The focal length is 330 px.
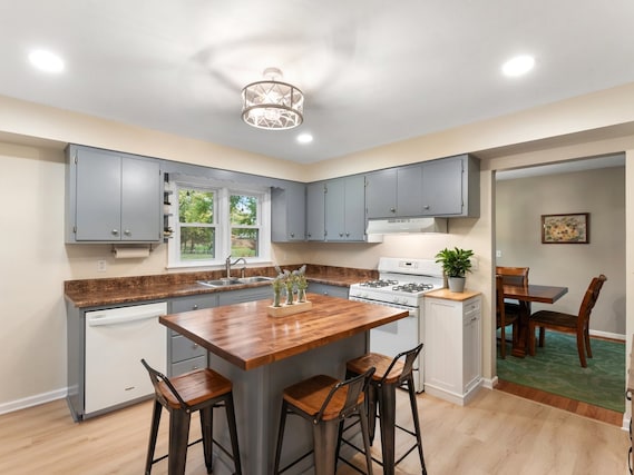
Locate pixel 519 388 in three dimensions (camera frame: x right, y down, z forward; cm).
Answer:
(199, 149, 332)

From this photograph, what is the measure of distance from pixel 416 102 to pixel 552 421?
2808 mm

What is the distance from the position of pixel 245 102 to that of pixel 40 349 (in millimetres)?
2918

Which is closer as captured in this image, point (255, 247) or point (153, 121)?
point (153, 121)

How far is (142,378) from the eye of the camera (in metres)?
2.84

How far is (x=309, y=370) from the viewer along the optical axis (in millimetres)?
1967

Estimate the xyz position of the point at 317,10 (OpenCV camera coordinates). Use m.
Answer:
(0.00, -1.10, 1.58)

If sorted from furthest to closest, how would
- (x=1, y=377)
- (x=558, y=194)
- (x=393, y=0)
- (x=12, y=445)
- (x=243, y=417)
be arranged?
1. (x=558, y=194)
2. (x=1, y=377)
3. (x=12, y=445)
4. (x=243, y=417)
5. (x=393, y=0)

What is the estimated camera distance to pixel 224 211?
4.22 metres

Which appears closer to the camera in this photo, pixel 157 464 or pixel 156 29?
pixel 156 29

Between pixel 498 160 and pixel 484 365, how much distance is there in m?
2.06

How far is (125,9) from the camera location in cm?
154

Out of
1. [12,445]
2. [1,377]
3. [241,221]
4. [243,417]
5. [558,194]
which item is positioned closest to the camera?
[243,417]

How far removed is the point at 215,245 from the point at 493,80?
3364 millimetres

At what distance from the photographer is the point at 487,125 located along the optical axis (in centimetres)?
305

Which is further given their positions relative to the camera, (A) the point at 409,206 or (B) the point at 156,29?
(A) the point at 409,206

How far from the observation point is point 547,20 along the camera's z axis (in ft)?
5.60

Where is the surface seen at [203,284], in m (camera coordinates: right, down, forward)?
(-1.29, 0.53, 3.63)

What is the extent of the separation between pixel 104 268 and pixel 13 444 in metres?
1.50

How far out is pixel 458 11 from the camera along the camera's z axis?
1625mm

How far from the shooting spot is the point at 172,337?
3.02 m

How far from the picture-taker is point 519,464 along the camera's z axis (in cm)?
222

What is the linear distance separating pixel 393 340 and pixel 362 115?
2.20 m
